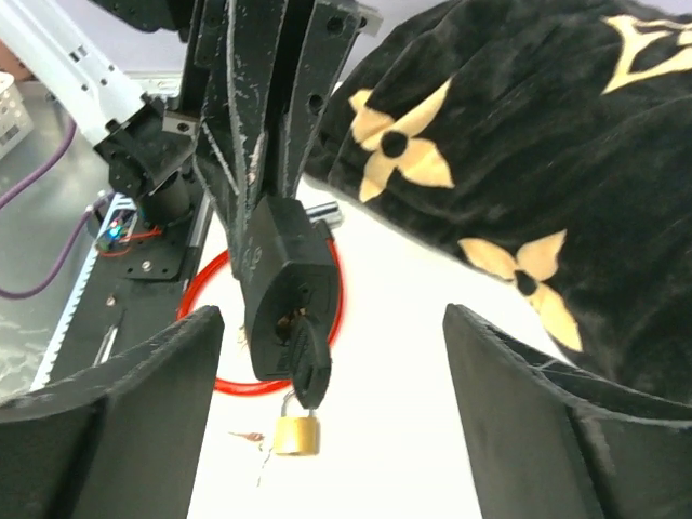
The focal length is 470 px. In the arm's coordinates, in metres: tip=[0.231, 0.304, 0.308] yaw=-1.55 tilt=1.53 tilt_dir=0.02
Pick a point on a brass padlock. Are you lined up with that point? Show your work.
Brass padlock: at (297, 433)
Going straight down, the gripper lands at: (339, 494)
Error right in the image: about -0.036 m
Error up in the image: about 0.047 m
Image right, in the arm's axes = (cos(yaw), sin(yaw)) = (cos(-1.55), sin(-1.55)) = (0.021, -1.000)
Image up, in the arm's axes = (-sin(yaw), cos(yaw)) = (1.000, 0.021)
Move = error right * image right + error up * image up = -0.036 * (0.021, -1.000) + 0.047 * (1.000, 0.021) = (0.046, 0.037) m
Goal = tip + move = (0.231, 0.304) + (0.046, 0.037) = (0.277, 0.341) m
Length of the move = sqrt(0.046^2 + 0.037^2) = 0.059 m
Lined up (within 0.02 m)? 0.059 >= 0.02, so no
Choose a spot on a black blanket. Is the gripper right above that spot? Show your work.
Black blanket: at (561, 134)
Going straight down, the gripper lands at: (339, 494)
Error right in the image: about 0.190 m
Error up in the image: about 0.245 m
Image right, in the arm's axes = (cos(yaw), sin(yaw)) = (cos(-1.55), sin(-1.55)) = (0.021, -1.000)
Image up, in the arm's axes = (-sin(yaw), cos(yaw)) = (1.000, 0.021)
Move = error right * image right + error up * image up = 0.190 * (0.021, -1.000) + 0.245 * (1.000, 0.021) = (0.249, -0.185) m
Goal = tip + move = (0.231, 0.304) + (0.249, -0.185) = (0.480, 0.119) m
Length of the move = sqrt(0.249^2 + (-0.185)^2) = 0.310 m
Lined up (within 0.02 m)? 0.310 >= 0.02, so no
